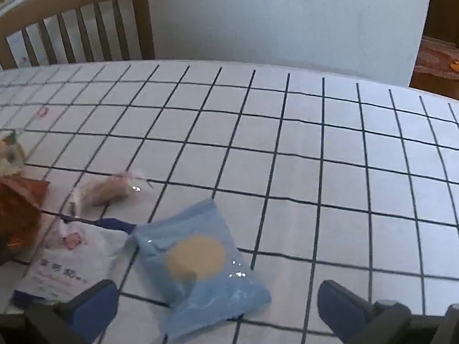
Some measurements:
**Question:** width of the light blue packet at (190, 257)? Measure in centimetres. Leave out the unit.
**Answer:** 5.6

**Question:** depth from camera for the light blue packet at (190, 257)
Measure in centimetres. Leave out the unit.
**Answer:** 19.6

